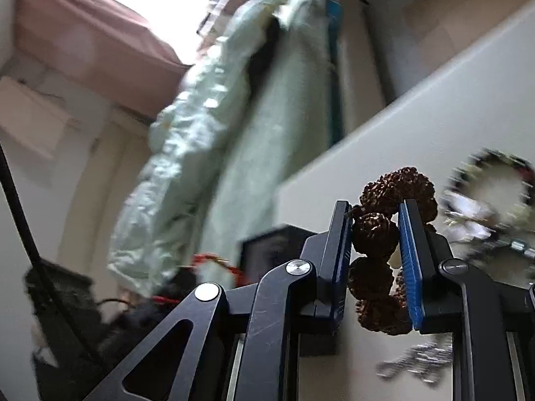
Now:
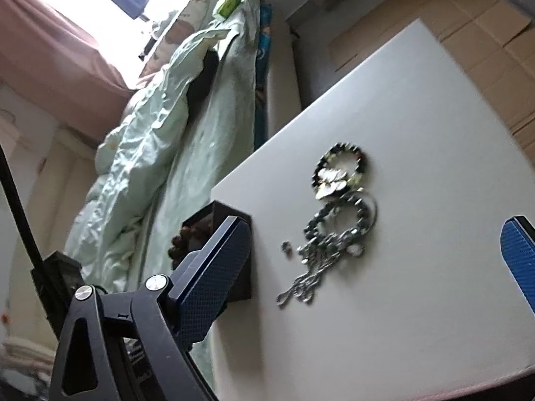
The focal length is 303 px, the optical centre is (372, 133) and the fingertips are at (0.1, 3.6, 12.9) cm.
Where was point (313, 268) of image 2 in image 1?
[442, 339]
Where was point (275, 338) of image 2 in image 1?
out of view
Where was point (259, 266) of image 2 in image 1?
[351, 315]
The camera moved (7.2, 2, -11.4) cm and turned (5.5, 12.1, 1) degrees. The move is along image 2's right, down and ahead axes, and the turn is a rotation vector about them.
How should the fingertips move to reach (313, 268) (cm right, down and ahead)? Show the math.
Match in image 1: (442, 339)
Lens distortion: too large to triangulate
Estimated depth: about 26.7 cm
Right of the camera: about -5.7 cm
Down from the camera: about 12.9 cm
From the fingertips = (right, down, depth) - fingertips = (-5.7, 12.9, 26.7) - (0.1, 3.6, 12.9) = (-5.8, 9.3, 13.8) cm
Is that point where the fingertips would close? no
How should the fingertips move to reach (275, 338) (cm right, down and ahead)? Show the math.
Match in image 1: out of view, so can't triangulate
Estimated depth: about 24.5 cm
Right of the camera: about -9.9 cm
Down from the camera: about 20.9 cm
From the fingertips = (right, down, depth) - fingertips = (-9.9, 20.9, 24.5) - (0.1, 3.6, 12.9) = (-10.0, 17.3, 11.6) cm
Is that point where the fingertips would close? no
